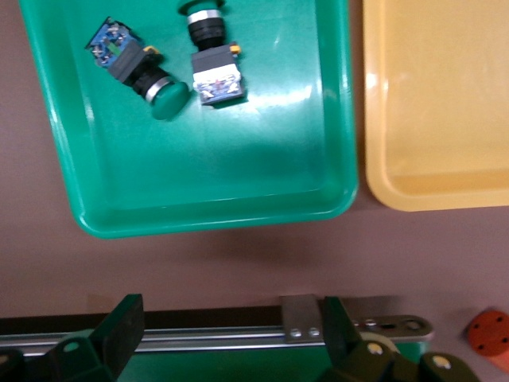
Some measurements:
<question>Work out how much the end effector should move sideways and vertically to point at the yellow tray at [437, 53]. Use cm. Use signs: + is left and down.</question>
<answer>[-16.0, -16.2]</answer>
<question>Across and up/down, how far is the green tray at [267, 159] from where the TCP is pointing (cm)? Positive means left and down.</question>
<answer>[-2.2, -7.5]</answer>
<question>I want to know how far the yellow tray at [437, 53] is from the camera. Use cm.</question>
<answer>24.9</answer>
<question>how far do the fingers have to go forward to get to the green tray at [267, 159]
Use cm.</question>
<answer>12.3</answer>
